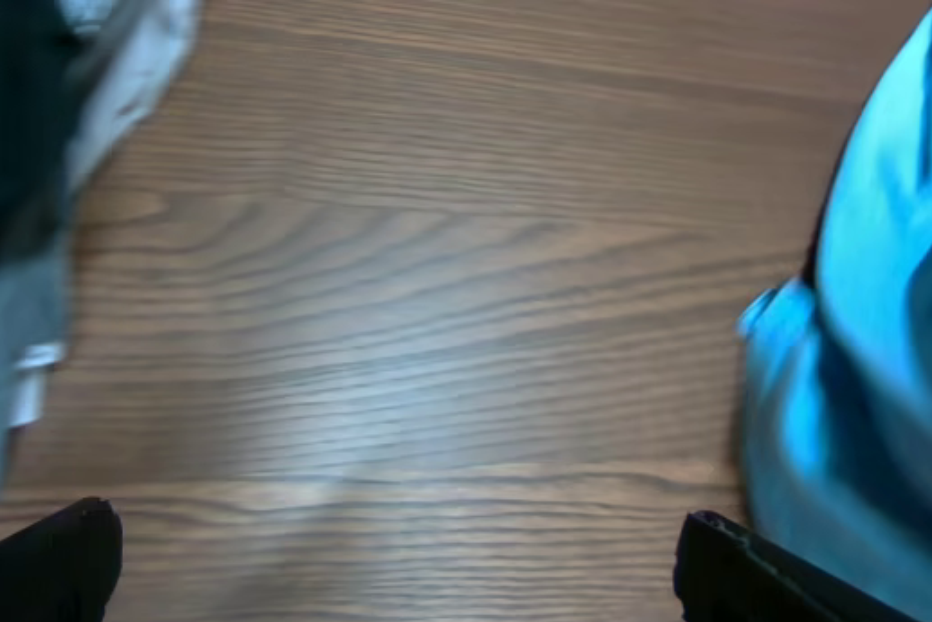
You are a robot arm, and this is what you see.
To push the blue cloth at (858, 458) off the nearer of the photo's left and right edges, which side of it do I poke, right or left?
Left

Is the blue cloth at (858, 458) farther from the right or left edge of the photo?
Left

